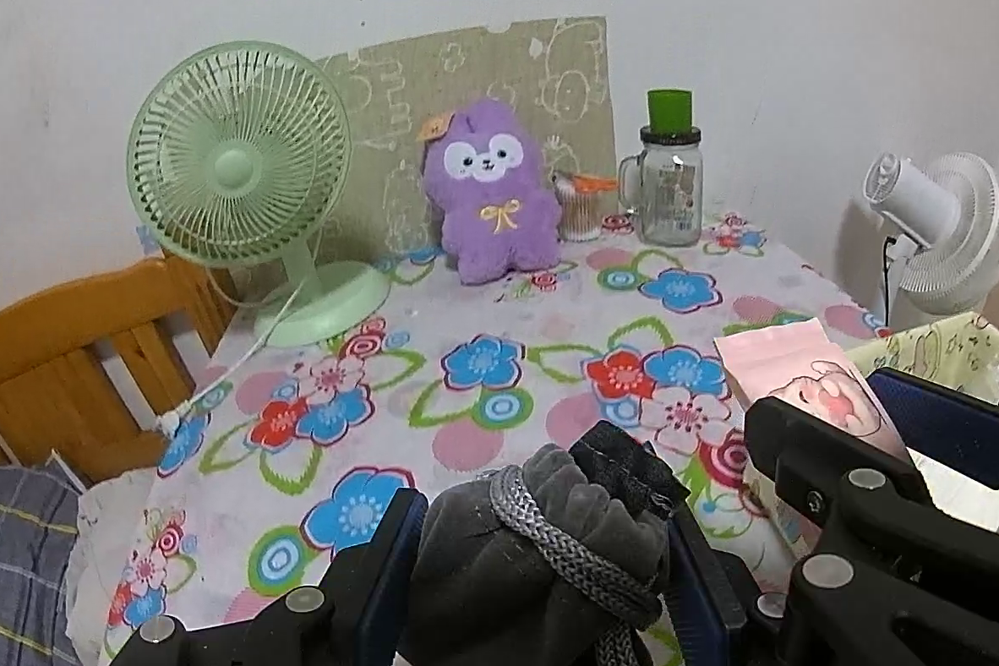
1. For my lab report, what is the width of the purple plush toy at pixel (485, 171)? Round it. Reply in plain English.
Something like 12 cm.
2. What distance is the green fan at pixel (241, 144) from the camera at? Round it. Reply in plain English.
I'd estimate 36 cm.
